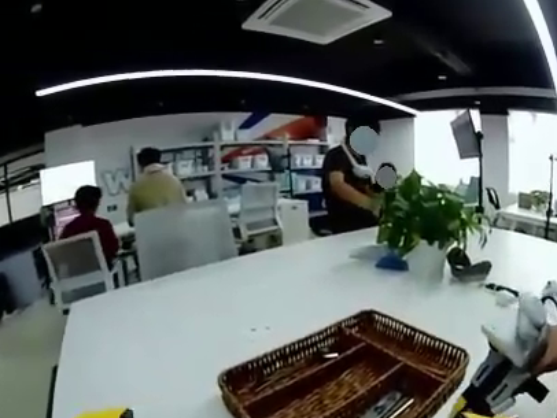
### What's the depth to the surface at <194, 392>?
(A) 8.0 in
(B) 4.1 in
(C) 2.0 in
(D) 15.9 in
D

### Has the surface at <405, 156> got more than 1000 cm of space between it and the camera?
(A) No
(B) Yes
A

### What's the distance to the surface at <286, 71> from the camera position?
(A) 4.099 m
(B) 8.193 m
A

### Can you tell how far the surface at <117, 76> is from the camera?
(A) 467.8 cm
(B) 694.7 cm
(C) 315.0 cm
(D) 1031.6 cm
C

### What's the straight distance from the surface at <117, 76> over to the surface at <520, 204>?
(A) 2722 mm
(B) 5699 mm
B

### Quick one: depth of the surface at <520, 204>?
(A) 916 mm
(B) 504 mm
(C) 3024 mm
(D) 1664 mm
C

